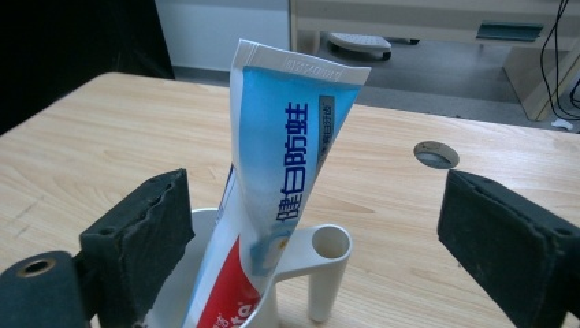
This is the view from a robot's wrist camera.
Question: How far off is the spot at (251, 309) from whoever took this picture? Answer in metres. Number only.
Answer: 0.132

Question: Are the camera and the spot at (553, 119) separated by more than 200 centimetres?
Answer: nope

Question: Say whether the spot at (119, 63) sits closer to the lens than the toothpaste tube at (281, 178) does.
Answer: nope

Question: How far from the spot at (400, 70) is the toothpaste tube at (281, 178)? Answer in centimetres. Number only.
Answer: 188.9

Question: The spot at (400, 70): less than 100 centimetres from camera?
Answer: nope

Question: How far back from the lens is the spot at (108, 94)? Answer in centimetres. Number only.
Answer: 46.6

